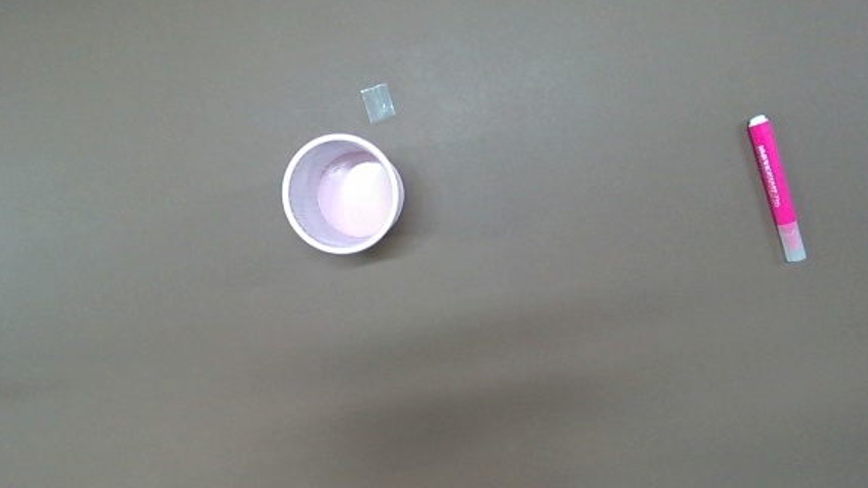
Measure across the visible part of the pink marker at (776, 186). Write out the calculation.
Physical size ≈ 13.2 cm
Opposite edges: (756, 117), (797, 259)
Apparent size = sqrt((797 - 756)^2 + (259 - 117)^2) = 148 px
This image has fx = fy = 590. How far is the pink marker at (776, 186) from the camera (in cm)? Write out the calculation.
Depth = focal length * physical size / apparent size = 590 * 13.2 / 148 = 52.6 cm
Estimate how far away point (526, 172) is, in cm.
52.6
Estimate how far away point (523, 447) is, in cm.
57.6
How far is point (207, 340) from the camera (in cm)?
57.8
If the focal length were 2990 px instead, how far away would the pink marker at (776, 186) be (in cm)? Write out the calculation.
Depth = focal length * physical size / apparent size = 2990 * 13.2 / 148 = 266.7 cm
